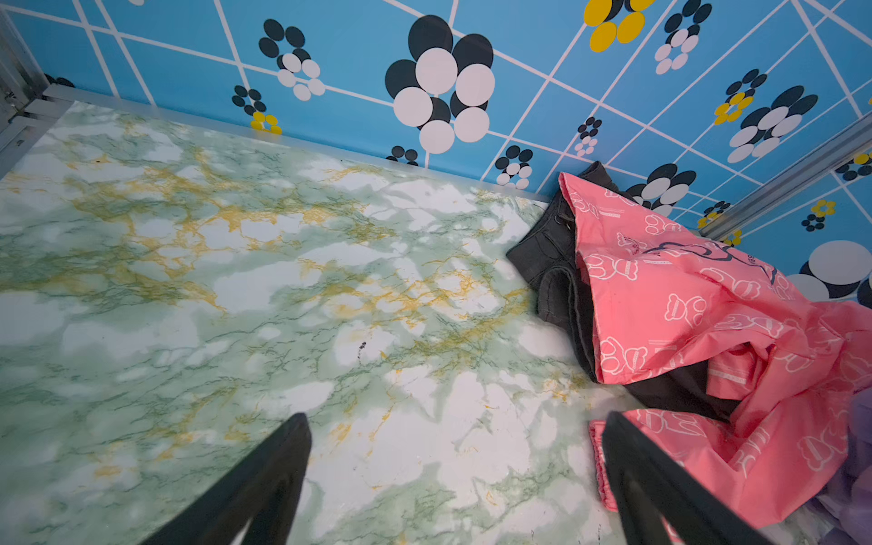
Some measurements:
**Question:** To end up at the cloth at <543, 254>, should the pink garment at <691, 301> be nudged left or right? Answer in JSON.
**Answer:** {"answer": "left"}

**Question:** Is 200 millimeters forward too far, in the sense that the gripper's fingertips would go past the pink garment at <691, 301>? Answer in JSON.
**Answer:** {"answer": false}

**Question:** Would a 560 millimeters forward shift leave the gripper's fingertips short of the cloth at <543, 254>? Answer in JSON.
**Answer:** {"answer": false}

